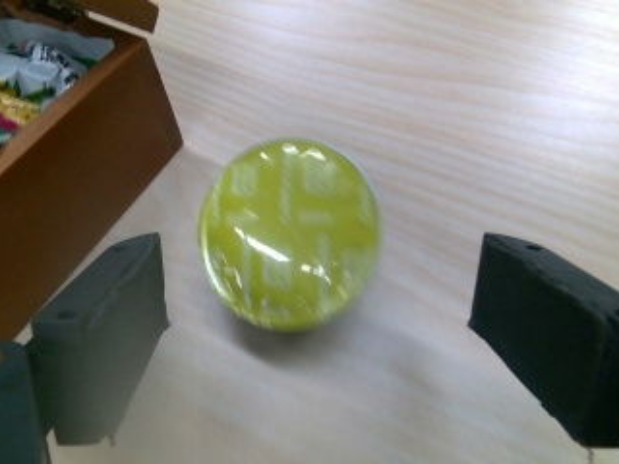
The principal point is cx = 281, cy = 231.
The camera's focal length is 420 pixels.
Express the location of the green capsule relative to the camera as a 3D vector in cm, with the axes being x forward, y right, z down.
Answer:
[11.1, 0.2, 0.1]
